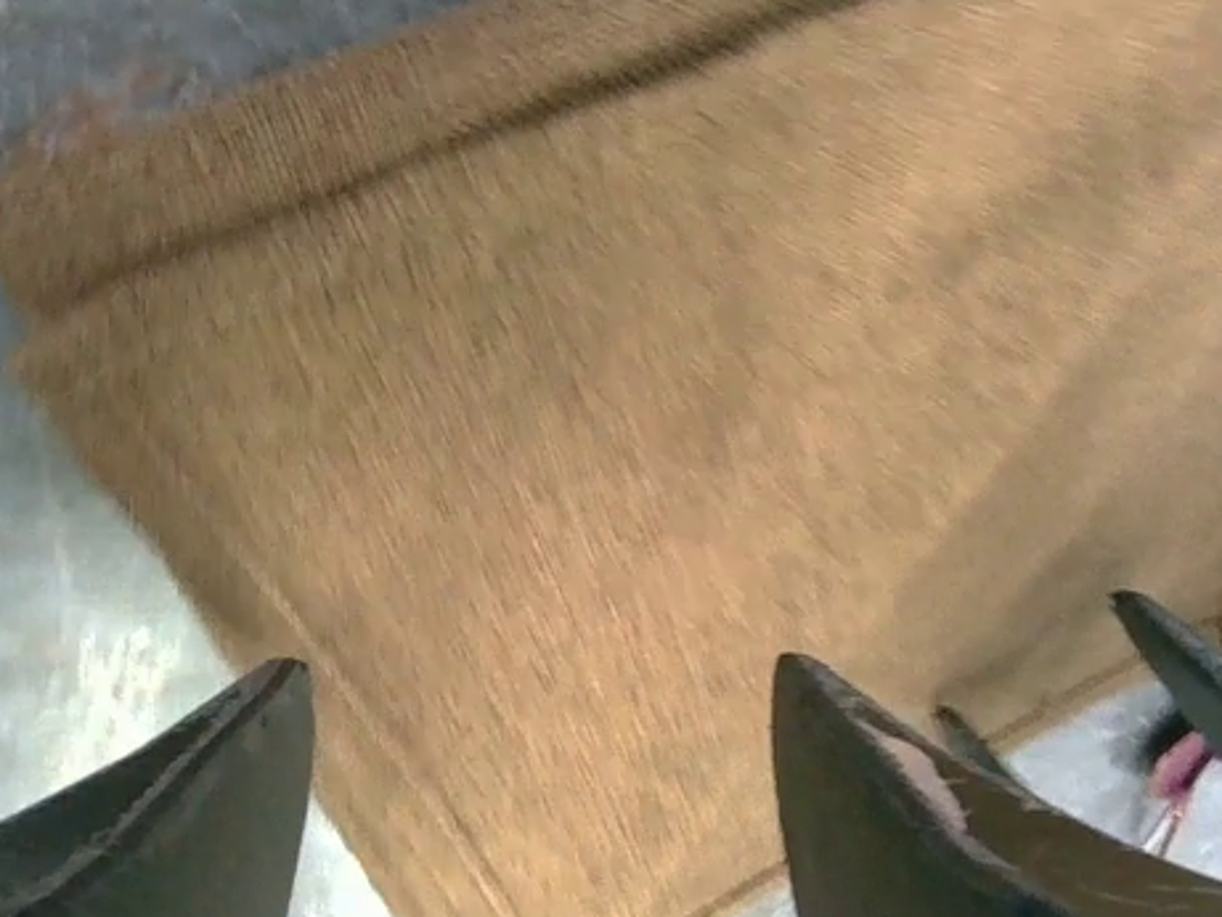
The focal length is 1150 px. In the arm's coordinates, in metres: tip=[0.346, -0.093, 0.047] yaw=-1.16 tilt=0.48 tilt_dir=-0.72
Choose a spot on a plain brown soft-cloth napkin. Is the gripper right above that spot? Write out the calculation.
Plain brown soft-cloth napkin: at (746, 308)
Spot straight below the gripper: (442, 532)
Error right in the picture ≈ 0.049 m
Error up in the picture ≈ 0.027 m
Picture right, in the arm's axes = (cos(yaw), sin(yaw)) = (cos(-1.16), sin(-1.16)) = (0.399, -0.917)
Picture up, in the arm's axes = (-sin(yaw), cos(yaw)) = (0.917, 0.399)
Move = error right × picture right + error up × picture up = 0.049 × (0.399, -0.917) + 0.027 × (0.917, 0.399) = (0.044, -0.034) m
New position = tip + move = (0.346, -0.093) + (0.044, -0.034) = (0.390, -0.127) m
Distance to move = √(0.044² + (-0.034)²) = 0.056 m
Lined up (within 0.02 m)? 0.056 ≥ 0.02, so no
